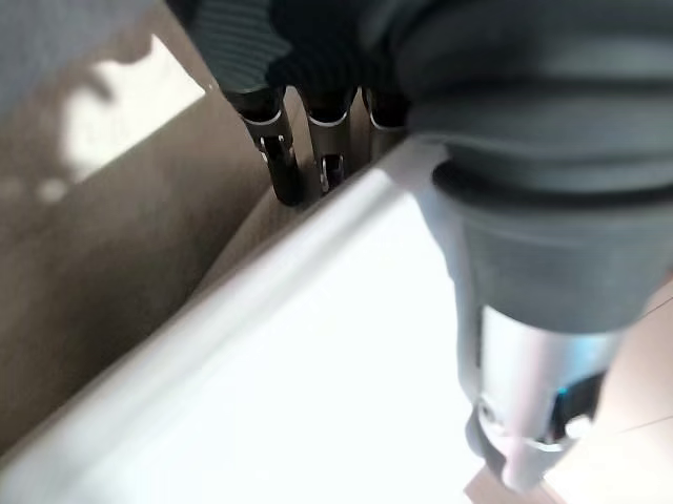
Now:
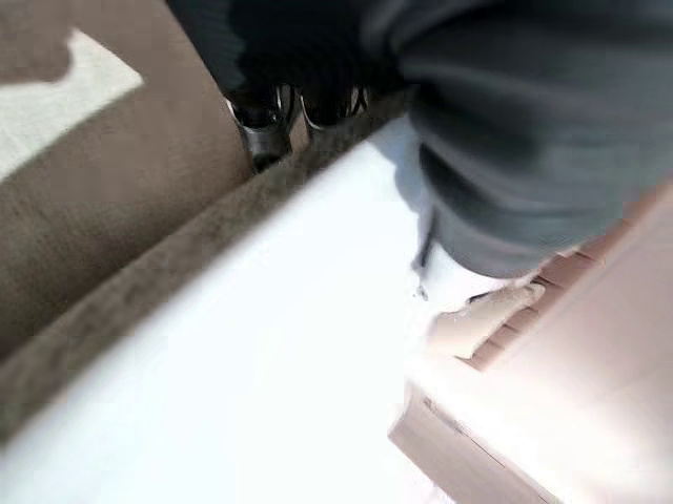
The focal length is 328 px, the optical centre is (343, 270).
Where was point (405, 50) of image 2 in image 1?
on the gripper
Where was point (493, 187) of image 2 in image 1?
moved
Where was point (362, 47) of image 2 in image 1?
on the gripper
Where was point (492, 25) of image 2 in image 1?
on the gripper
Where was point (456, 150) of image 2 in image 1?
moved
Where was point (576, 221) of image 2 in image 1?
moved
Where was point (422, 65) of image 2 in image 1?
on the gripper
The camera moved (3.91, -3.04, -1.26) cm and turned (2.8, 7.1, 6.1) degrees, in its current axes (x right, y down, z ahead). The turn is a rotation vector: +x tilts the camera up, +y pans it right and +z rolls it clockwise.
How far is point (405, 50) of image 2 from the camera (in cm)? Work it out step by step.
Same point in image 1: it moves with the camera, so can't triangulate
Depth ≈ 6.6 cm
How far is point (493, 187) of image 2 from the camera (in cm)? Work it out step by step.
Same point in image 1: it moved, so can't triangulate
Depth ≈ 7.3 cm
